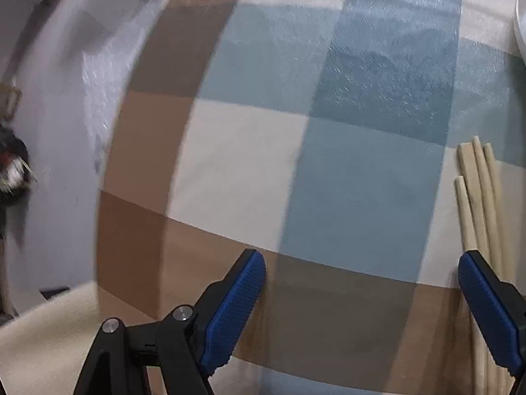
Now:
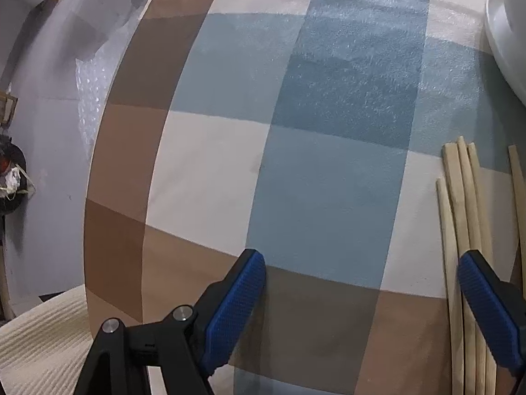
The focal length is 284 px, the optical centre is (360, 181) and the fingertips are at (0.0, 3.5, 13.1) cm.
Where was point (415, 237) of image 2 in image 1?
[449, 232]
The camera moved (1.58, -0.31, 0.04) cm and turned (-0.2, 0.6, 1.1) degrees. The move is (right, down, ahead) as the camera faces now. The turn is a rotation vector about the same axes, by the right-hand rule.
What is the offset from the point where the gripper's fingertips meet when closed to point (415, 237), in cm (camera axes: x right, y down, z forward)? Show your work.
Same point in image 1: (449, 232)
Lens distortion: too large to triangulate
Estimated depth ≈ 12.1 cm
Right of the camera = (x - centre x) · depth / focal length = (415 - 360) · 12.1 / 284 = 2.3 cm
Down from the camera = (y - centre y) · depth / focal length = (237 - 181) · 12.1 / 284 = 2.4 cm
Offset = (right, down, depth) - fingertips = (2.3, 2.4, 12.1) - (0.0, 3.5, 13.1) = (2.3, -1.1, -1.0) cm
Between the fingers? maybe
